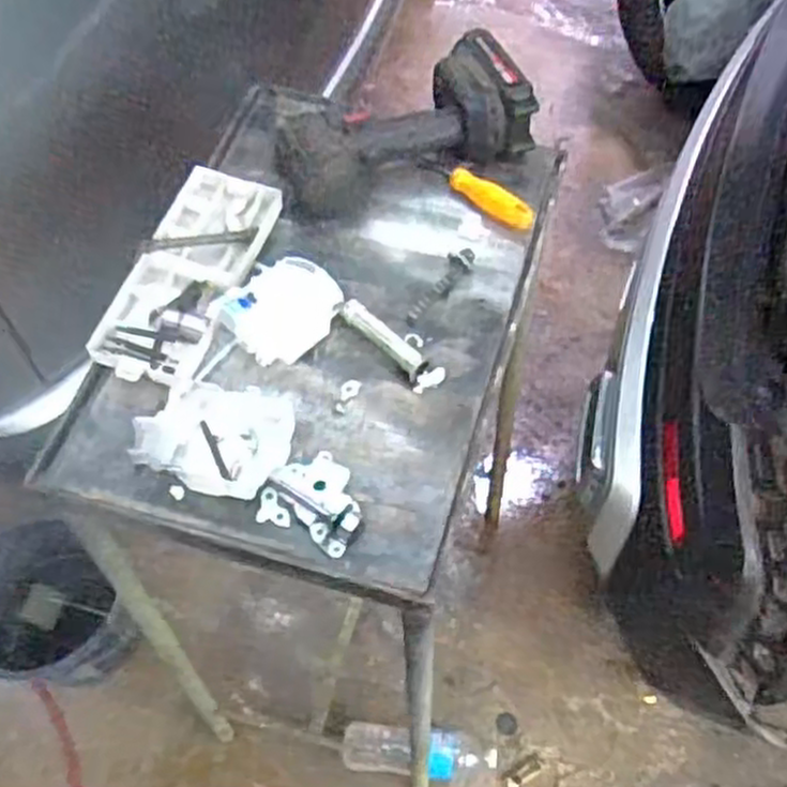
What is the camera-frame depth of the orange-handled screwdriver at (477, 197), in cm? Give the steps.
Edge pixels: (427, 157), (533, 227)
Real size parallel to the image plane ≈ 12.0 cm
Apparent size = sqrt((533 - 427)^2 + (227 - 157)^2) = 127 px
Focal length ≈ 840 px
Distance = focal length * real size / apparent size = 840 * 12.0 / 127 = 79.4 cm
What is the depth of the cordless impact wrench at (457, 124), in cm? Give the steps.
Edge pixels: (285, 182), (530, 82)
Real size parallel to the image plane ≈ 24.5 cm
Apparent size = sqrt((530 - 285)^2 + (182 - 82)^2) = 265 px
Distance = focal length * real size / apparent size = 840 * 24.5 / 265 = 77.7 cm
